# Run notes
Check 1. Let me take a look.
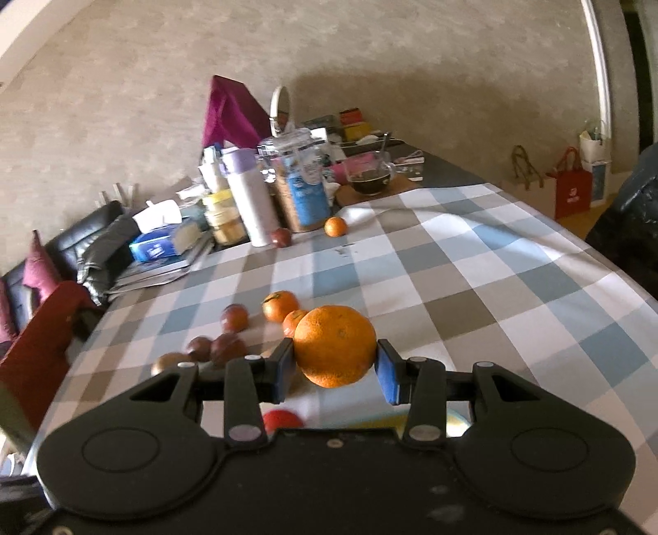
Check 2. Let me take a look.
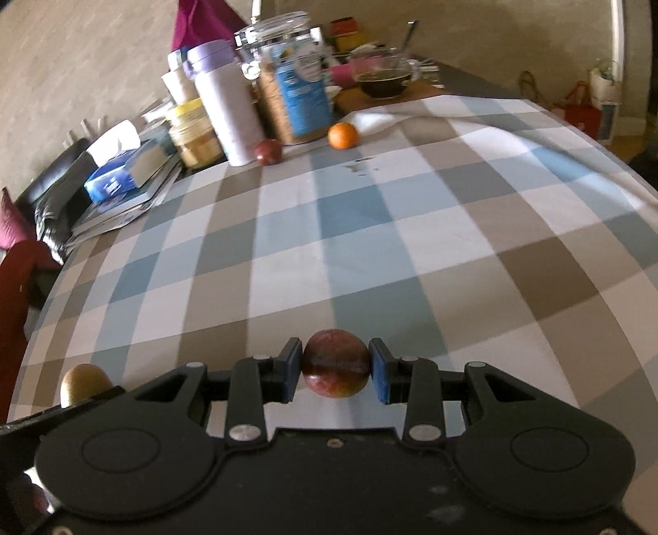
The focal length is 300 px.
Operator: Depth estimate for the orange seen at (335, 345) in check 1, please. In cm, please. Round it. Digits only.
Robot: 13
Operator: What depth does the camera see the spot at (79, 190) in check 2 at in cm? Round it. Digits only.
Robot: 60
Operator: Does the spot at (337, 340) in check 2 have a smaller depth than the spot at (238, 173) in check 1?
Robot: yes
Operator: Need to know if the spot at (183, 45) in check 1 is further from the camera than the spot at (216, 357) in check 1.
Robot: yes
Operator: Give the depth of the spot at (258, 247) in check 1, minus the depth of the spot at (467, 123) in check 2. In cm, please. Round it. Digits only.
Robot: 24
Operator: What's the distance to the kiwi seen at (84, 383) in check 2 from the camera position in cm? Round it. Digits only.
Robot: 16
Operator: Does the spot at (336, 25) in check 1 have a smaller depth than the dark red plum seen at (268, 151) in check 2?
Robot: no
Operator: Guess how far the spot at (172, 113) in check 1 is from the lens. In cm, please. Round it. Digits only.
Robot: 140
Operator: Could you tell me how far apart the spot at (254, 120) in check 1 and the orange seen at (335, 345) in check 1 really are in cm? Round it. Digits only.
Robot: 110
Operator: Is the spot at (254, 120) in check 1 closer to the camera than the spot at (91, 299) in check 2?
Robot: no
